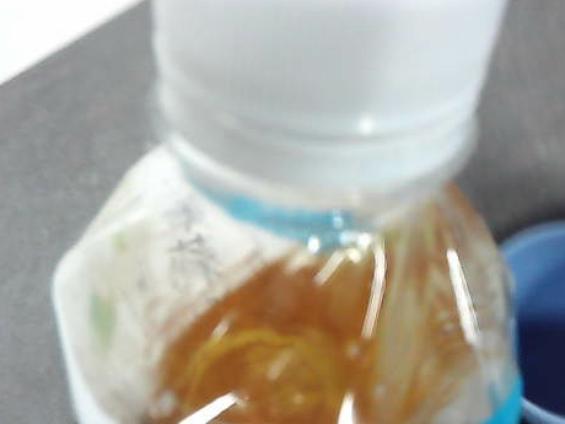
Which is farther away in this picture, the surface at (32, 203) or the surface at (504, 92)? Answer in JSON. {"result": "surface at (32, 203)"}
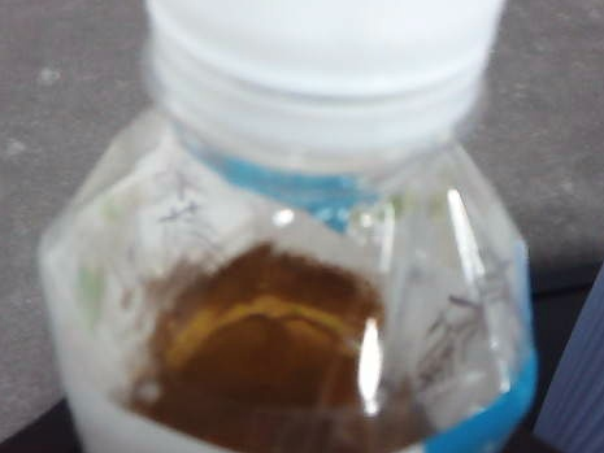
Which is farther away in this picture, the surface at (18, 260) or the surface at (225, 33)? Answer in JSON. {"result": "surface at (225, 33)"}
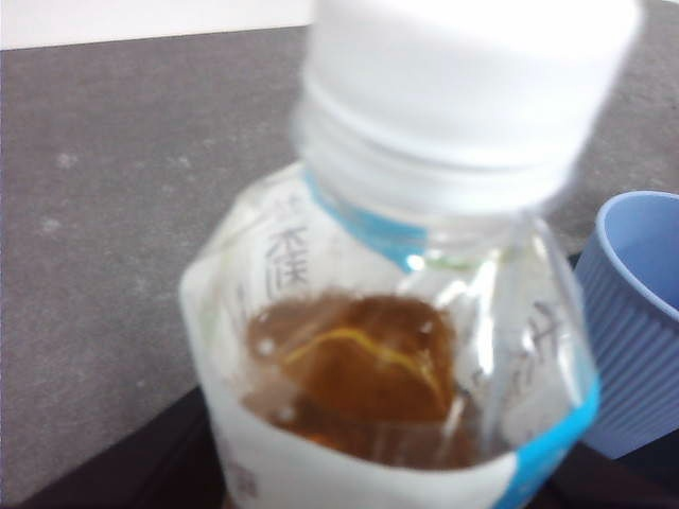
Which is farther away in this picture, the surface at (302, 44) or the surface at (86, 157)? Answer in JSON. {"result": "surface at (302, 44)"}
